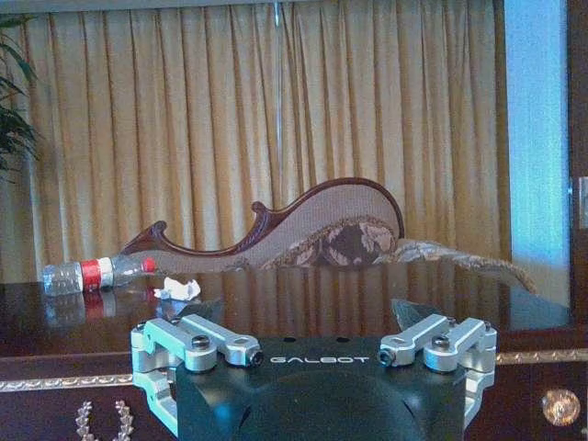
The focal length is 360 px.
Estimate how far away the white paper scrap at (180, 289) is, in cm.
62.7
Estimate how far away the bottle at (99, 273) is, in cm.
72.0
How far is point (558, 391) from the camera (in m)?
0.427
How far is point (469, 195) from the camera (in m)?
2.610
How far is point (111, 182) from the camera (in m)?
2.520
